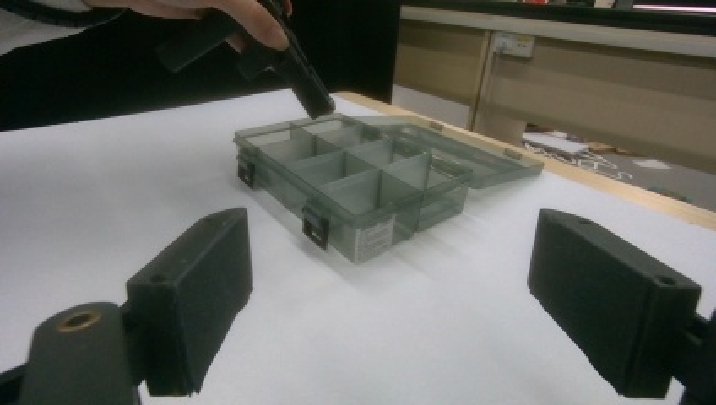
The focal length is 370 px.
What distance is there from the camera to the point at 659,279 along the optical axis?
0.217 ft

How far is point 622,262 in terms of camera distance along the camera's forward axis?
72 mm

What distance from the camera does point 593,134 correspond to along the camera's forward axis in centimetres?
148.2

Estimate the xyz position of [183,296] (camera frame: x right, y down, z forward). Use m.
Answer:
(-0.031, 0.017, 0.065)

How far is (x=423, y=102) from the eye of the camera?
2132 millimetres

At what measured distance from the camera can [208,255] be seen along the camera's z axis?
2.93 inches

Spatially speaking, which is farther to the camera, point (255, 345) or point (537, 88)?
point (537, 88)

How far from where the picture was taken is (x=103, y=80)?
64.9cm

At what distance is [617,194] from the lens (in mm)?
414

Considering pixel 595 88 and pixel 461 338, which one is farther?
pixel 595 88

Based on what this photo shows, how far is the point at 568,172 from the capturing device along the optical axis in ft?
1.50

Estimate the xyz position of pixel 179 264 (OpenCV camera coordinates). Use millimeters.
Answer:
(-33, 12, 69)

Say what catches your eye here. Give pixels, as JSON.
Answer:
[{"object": "box", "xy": [372, 210]}]

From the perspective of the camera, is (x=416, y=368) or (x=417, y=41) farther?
(x=417, y=41)

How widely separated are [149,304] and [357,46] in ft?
4.94

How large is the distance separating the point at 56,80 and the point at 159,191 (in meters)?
0.46

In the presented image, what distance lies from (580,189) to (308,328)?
32.0 cm

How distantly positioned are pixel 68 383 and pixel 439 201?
0.27m
